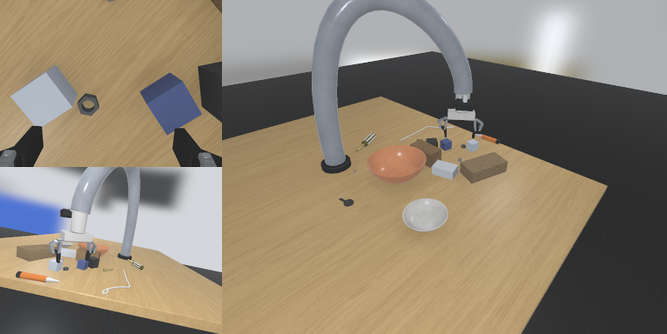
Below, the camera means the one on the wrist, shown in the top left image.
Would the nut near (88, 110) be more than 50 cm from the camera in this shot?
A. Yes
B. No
B
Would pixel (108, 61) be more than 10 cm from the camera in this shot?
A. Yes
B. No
A
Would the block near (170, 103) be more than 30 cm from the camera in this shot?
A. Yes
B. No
B
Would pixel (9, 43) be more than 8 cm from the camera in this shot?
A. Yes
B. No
A
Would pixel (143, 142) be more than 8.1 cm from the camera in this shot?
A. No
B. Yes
B
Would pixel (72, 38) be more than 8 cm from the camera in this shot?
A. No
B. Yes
B
